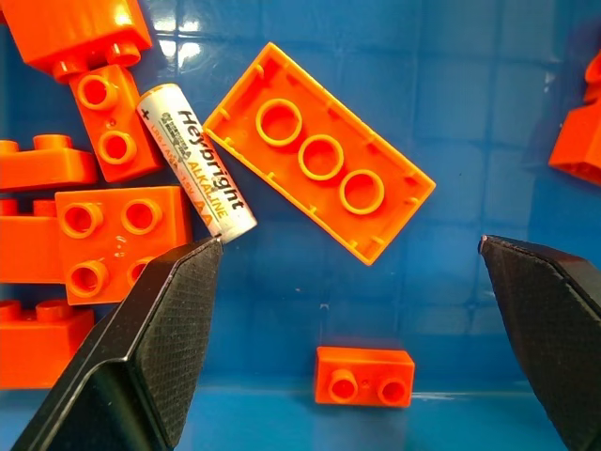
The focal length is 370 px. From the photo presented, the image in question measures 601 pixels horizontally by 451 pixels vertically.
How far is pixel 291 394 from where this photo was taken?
0.13 meters

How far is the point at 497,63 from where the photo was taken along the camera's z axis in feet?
0.42

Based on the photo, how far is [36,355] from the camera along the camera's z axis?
108 millimetres

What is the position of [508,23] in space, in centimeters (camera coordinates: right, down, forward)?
(7.3, -7.0, 12.7)

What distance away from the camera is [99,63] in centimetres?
11.2

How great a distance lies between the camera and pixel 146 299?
0.212 feet

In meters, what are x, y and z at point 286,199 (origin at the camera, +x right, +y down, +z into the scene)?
(-0.003, -0.009, 0.126)

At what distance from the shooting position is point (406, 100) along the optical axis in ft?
0.41

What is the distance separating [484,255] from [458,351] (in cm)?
5.5

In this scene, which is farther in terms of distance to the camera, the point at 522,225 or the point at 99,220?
the point at 522,225

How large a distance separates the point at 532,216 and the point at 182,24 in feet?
0.46

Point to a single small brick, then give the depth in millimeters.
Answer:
(364, 374), 122 millimeters

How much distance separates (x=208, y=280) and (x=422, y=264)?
0.260 ft

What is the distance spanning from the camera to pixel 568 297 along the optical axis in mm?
66

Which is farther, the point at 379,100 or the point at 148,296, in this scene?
the point at 379,100

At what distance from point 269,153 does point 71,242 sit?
2.50 inches

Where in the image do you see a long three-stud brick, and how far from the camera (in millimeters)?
[319,164], 115 millimeters

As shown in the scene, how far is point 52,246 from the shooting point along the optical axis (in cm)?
10.9

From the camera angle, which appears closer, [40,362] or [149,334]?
[149,334]
